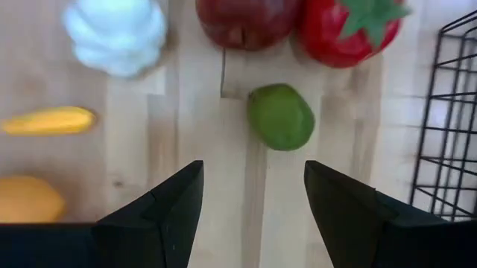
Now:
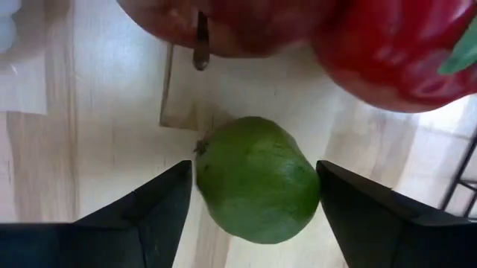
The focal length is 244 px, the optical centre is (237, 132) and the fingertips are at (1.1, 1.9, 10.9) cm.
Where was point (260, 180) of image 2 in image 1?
[278, 107]
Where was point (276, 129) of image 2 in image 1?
[285, 87]
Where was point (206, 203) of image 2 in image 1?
[251, 128]
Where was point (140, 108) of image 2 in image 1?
[209, 89]
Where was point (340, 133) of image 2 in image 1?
[327, 97]
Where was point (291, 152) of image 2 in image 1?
[293, 95]
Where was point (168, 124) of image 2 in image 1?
[225, 96]
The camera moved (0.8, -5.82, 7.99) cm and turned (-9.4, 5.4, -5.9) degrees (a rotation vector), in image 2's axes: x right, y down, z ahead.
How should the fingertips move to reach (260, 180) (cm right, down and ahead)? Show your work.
In image 1: (278, 107)
Lens distortion: small
With the camera's turn undone = (278, 107) rotated by (9.4, -5.4, 5.9) degrees = (260, 69)
Disparity in y = 69 - 180 = -111 px
Pixels from centre = 69 - 132 = -63 px
Depth = (focal length * move down - pixels from centre * move ahead) / disparity = (244 * (-5.82) - (-63) * 7.99) / (-111) = (-1420.08 - (-503.37)) / (-111) = -916.71 / (-111) = 8.3 cm
Right of the camera = (x - centre x) * depth / focal length = (260 - 237) * 8.3 / 244 = 0.8 cm
Down from the camera = (y - centre y) * depth / focal length = (180 - 132) * 8.3 / 244 = 1.6 cm
From the fingertips = (right, down, depth) - fingertips = (0.8, 1.6, 8.3) - (1.1, 1.9, 10.9) = (-0.3, -0.3, -2.6) cm
Between the fingers? maybe
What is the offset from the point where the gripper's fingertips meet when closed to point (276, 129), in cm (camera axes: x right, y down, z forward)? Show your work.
In image 1: (285, 87)
Lens distortion: small
With the camera's turn undone = (285, 87) rotated by (9.4, -5.4, 5.9) degrees = (270, 49)
Disparity in y = 49 - 129 = -80 px
Pixels from centre = 49 - 132 = -83 px
Depth = (focal length * move down - pixels from centre * move ahead) / disparity = (244 * (-5.82) - (-83) * 7.99) / (-80) = (-1420.08 - (-663.17)) / (-80) = -756.91 / (-80) = 9.5 cm
Right of the camera = (x - centre x) * depth / focal length = (276 - 237) * 9.5 / 244 = 1.5 cm
Down from the camera = (y - centre y) * depth / focal length = (129 - 132) * 9.5 / 244 = -0.1 cm
From the fingertips = (right, down, depth) - fingertips = (1.5, -0.1, 9.5) - (1.1, 1.9, 10.9) = (0.4, -2.0, -1.4) cm
Between the fingers? no
